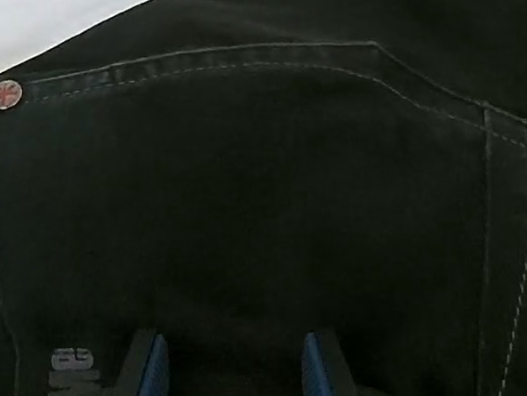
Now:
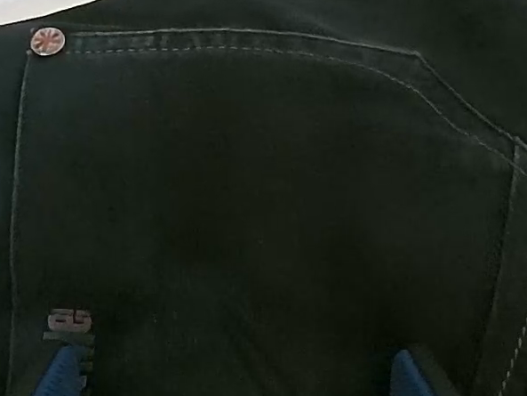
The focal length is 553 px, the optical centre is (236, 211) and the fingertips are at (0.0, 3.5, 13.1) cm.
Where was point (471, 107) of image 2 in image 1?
[435, 83]
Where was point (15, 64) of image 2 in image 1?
out of view
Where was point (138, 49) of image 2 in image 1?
[94, 87]
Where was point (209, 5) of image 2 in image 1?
[159, 34]
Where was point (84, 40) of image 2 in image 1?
[41, 87]
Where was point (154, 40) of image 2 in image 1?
[109, 76]
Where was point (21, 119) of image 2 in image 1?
out of view
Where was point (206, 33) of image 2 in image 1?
[159, 60]
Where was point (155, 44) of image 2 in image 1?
[110, 79]
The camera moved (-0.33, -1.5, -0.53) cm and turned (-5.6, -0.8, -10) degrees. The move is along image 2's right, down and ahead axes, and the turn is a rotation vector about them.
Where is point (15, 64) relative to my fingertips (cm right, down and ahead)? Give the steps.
In image 1: out of view, so can't triangulate
Depth ~ 15.0 cm
Right of the camera ~ -6.5 cm
Down from the camera ~ -4.3 cm
Offset = (right, down, depth) - fingertips = (-6.5, -4.3, 15.0) - (0.0, 3.5, 13.1) = (-6.5, -7.8, 1.9) cm
Between the fingers? no
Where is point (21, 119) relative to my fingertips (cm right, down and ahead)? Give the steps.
In image 1: out of view, so can't triangulate
Depth ~ 14.2 cm
Right of the camera ~ -5.9 cm
Down from the camera ~ -2.5 cm
Offset = (right, down, depth) - fingertips = (-5.9, -2.5, 14.2) - (0.0, 3.5, 13.1) = (-5.9, -6.0, 1.1) cm
Between the fingers? no
